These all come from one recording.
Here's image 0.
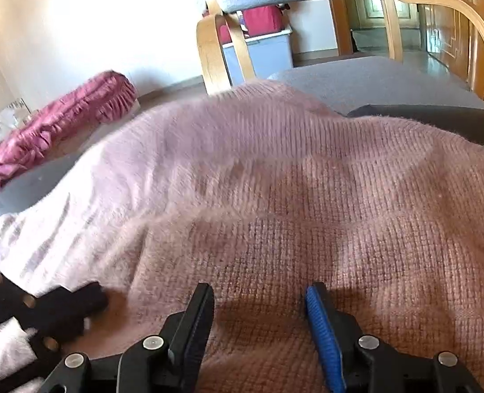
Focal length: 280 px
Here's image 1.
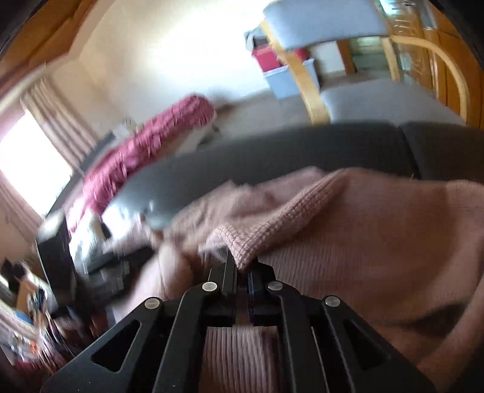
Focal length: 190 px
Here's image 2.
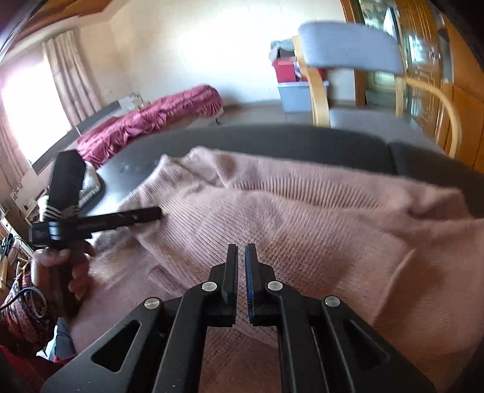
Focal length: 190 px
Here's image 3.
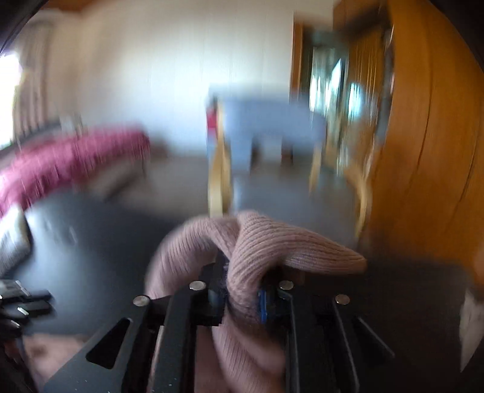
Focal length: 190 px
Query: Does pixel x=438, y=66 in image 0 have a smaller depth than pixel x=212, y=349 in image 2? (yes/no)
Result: no
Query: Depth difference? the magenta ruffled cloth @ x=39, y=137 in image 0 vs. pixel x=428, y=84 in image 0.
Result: 675 mm
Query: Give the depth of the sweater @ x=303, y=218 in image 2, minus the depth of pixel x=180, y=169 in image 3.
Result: -1922 mm
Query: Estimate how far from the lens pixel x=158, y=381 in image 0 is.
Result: 61 mm
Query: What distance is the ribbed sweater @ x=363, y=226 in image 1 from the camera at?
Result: 132 mm
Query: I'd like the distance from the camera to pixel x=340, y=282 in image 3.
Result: 284 mm
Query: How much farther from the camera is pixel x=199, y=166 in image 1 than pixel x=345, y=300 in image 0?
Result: 280 mm
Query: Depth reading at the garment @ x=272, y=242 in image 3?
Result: 91 mm
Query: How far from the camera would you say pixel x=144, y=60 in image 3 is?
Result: 1736 mm
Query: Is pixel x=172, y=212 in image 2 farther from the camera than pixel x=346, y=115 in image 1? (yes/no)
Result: no
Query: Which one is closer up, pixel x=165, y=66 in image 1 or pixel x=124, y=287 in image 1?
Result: pixel x=124, y=287 in image 1
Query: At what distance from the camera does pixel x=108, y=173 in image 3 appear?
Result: 1297 mm
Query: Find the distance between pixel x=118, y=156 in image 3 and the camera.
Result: 1399 mm
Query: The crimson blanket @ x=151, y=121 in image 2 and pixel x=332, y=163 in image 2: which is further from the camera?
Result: the crimson blanket @ x=151, y=121 in image 2
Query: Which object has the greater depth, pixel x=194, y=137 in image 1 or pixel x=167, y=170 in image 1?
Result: pixel x=194, y=137 in image 1
